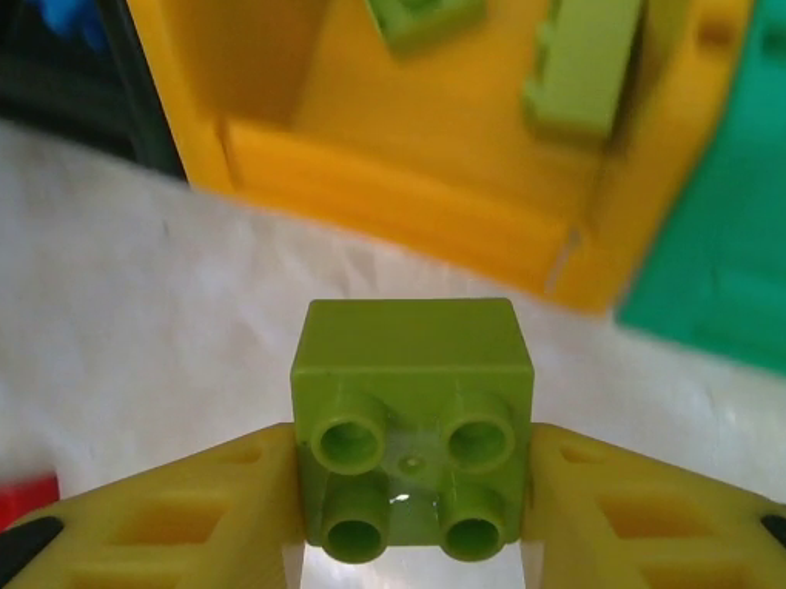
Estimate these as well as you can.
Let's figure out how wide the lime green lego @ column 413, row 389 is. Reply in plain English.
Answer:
The estimated width of the lime green lego @ column 413, row 389 is 31 mm.
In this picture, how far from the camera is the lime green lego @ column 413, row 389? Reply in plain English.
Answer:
From the viewpoint of this photo, the lime green lego @ column 413, row 389 is 80 mm away.
